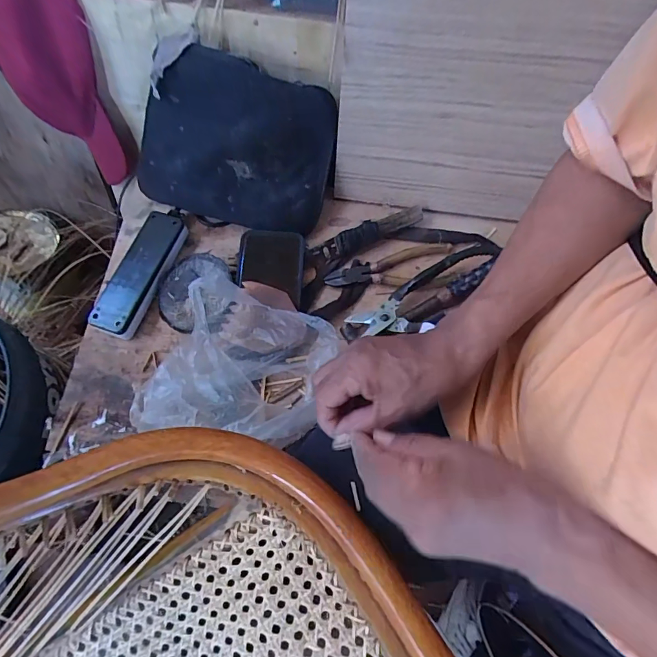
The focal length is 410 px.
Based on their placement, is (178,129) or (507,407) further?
(178,129)

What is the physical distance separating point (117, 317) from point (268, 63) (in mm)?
360

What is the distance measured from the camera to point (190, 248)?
54.3cm

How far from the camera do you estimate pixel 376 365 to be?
0.289m

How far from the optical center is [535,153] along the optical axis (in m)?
0.494

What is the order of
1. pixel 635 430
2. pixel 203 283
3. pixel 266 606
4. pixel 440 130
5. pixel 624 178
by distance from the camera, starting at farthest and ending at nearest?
1. pixel 440 130
2. pixel 203 283
3. pixel 266 606
4. pixel 624 178
5. pixel 635 430

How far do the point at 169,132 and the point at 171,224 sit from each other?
0.111m

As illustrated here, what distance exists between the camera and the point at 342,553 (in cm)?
31.9

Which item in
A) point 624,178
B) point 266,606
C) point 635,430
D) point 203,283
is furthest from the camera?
point 203,283

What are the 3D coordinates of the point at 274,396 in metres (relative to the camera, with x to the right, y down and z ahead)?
(-0.062, 0.078, 0.475)

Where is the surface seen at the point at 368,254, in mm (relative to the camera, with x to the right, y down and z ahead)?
(53, -97, 546)

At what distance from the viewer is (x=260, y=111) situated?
0.480 meters

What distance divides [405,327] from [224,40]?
0.409m

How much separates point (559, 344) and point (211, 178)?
0.436 metres

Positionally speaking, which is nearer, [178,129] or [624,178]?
[624,178]

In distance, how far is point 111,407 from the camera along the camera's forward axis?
1.558ft

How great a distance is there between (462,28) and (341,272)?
281mm

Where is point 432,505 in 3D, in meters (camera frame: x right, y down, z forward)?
(0.058, 0.098, 0.230)

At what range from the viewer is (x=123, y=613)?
0.345 m

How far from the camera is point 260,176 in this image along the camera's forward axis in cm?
51.8

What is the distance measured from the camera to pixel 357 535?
0.317 meters

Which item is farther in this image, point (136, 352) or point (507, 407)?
point (136, 352)

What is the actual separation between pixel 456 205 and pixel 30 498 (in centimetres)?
54.2
